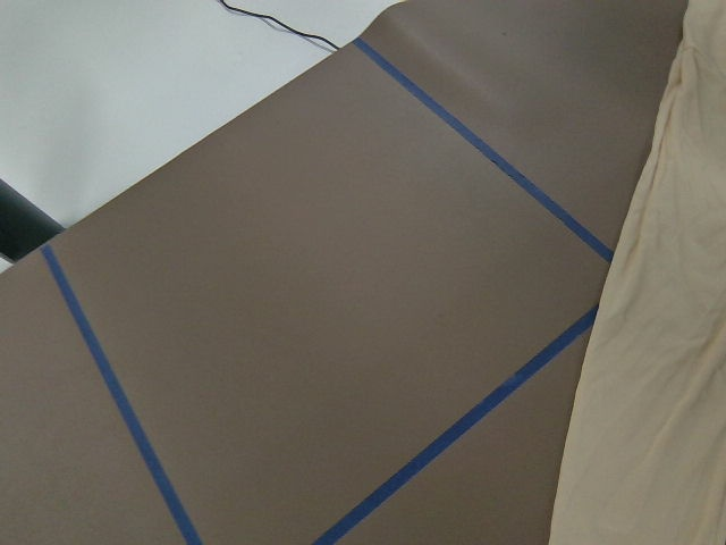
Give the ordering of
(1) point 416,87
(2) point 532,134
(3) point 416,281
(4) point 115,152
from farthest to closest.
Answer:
(4) point 115,152
(1) point 416,87
(2) point 532,134
(3) point 416,281

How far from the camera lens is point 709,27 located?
1.750ft

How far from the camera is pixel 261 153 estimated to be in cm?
54.7

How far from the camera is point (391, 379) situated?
0.43m

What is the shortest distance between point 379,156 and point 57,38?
0.66 meters

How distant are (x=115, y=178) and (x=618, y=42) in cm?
62.5

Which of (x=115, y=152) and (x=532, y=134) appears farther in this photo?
(x=115, y=152)

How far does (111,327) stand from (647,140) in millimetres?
526

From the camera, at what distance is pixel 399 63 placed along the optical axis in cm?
57.2

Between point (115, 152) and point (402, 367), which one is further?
point (115, 152)

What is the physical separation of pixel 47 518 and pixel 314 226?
32.9cm

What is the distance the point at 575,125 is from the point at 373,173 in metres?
0.20

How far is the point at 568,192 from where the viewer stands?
18.87 inches

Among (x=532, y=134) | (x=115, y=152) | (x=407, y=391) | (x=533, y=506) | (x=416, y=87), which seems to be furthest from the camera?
(x=115, y=152)

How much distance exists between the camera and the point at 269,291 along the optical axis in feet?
1.57

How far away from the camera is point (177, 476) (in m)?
0.42

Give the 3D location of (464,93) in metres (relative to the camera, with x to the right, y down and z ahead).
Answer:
(0.104, -0.187, 0.542)

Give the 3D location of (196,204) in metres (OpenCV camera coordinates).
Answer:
(-0.168, -0.071, 0.532)

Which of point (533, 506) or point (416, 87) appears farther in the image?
point (416, 87)

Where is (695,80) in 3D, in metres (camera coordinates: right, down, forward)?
(0.323, -0.190, 0.510)

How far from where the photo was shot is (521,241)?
0.47 m

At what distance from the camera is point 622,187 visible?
474 millimetres

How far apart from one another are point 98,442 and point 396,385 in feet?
0.84
